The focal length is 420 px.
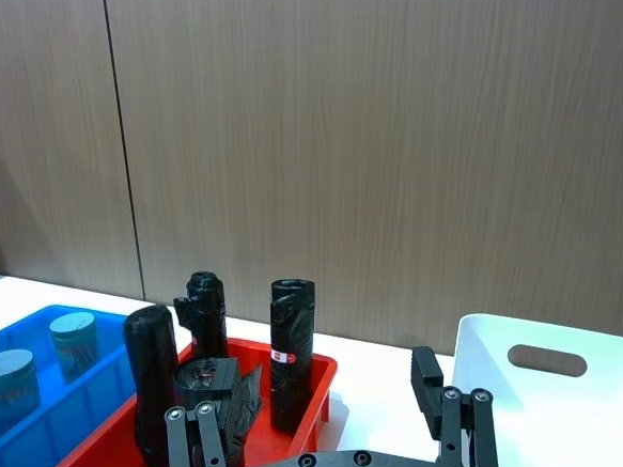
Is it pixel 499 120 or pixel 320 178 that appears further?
pixel 320 178

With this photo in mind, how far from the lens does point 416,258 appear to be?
57.1 cm

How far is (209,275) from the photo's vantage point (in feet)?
1.51

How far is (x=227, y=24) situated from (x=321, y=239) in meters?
0.32

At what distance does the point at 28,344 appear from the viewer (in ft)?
1.77

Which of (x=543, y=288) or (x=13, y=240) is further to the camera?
(x=13, y=240)

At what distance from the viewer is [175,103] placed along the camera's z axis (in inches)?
24.24

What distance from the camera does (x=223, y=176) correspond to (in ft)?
2.06

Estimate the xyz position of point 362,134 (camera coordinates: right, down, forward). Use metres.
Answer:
(0.066, -0.128, 0.543)

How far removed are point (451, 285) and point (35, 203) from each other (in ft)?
2.37

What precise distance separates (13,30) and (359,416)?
76.1 centimetres

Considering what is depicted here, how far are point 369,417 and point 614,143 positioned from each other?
412 mm

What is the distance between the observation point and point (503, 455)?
0.43m

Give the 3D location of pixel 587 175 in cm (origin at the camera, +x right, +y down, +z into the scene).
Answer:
(31.6, -6.6, 47.4)

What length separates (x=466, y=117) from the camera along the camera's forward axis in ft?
1.63

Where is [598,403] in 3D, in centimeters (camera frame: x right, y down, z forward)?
(31.2, 18.5, 44.9)

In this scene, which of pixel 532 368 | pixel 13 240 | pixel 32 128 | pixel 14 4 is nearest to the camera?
pixel 532 368

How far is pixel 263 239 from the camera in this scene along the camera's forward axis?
637 millimetres

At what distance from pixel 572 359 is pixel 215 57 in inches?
24.56

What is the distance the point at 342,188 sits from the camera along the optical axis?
57.4 centimetres

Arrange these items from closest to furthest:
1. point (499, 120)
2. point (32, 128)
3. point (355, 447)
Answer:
1. point (355, 447)
2. point (499, 120)
3. point (32, 128)

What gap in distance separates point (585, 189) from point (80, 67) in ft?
2.36

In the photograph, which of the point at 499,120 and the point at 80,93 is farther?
the point at 80,93
